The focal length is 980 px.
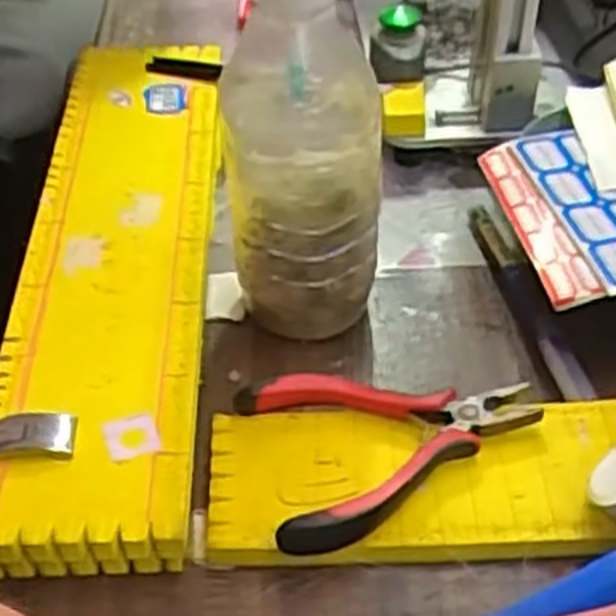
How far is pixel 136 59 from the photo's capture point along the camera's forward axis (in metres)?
0.564

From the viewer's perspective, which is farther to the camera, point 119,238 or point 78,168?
point 78,168

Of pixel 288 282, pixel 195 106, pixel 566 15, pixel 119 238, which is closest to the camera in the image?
pixel 288 282

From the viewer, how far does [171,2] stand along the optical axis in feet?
2.299

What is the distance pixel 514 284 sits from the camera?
1.472 ft

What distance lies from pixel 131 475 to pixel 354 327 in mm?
128

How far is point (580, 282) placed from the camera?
1.313 ft

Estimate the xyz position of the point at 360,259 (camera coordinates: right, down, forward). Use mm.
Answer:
(22, -19, 410)

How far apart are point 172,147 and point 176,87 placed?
0.185 ft

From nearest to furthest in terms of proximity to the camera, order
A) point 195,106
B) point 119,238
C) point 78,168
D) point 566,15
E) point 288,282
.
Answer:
1. point 288,282
2. point 119,238
3. point 78,168
4. point 195,106
5. point 566,15

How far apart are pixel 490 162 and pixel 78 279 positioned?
199 mm

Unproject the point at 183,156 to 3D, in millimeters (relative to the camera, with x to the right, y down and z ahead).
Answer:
(-64, -76, 513)

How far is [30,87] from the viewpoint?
67.8 centimetres

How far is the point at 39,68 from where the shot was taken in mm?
679

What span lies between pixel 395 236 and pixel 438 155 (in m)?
0.069

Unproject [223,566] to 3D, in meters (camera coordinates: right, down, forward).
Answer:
(-0.031, 0.094, 0.348)

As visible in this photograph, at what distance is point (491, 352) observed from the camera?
432 millimetres

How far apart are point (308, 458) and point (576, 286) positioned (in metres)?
0.130

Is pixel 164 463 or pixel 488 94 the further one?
pixel 488 94

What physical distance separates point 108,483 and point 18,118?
1.337 ft

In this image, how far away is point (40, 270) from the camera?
44.3 cm

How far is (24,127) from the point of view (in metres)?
0.694

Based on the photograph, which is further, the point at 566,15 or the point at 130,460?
the point at 566,15
